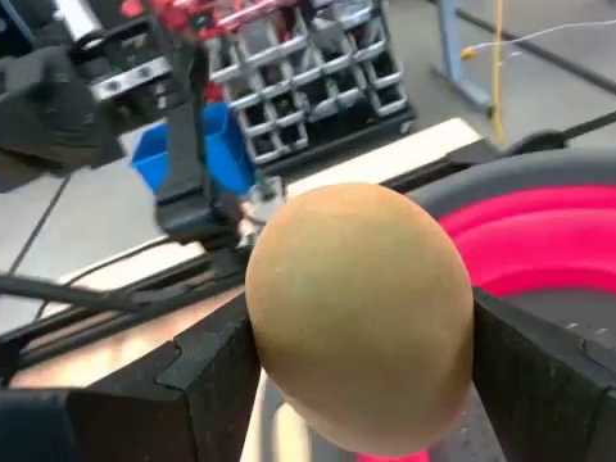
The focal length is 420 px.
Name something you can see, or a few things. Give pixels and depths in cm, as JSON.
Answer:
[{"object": "olive-brown oval fruit", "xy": [358, 308], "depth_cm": 7.3}]

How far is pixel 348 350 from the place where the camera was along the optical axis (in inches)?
2.92

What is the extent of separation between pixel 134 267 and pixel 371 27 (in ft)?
5.742

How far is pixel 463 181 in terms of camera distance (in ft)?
0.666

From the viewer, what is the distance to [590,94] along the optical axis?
1.937m

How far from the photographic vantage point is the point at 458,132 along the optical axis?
615mm

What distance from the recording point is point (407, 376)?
75 millimetres

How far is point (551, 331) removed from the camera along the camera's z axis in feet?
0.245

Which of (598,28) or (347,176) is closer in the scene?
(347,176)

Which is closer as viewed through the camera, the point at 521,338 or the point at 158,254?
the point at 521,338

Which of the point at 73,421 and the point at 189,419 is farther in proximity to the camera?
the point at 189,419

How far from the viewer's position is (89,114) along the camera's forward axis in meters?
0.247

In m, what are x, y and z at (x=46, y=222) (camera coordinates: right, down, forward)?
(-1.866, -0.059, 2.979)

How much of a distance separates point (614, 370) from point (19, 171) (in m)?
0.291

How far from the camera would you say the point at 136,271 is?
66.2cm

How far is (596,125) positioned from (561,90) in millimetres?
365

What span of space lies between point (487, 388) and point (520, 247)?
0.471 feet

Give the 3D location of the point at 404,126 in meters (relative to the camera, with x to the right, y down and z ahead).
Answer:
(0.517, -0.557, 2.186)
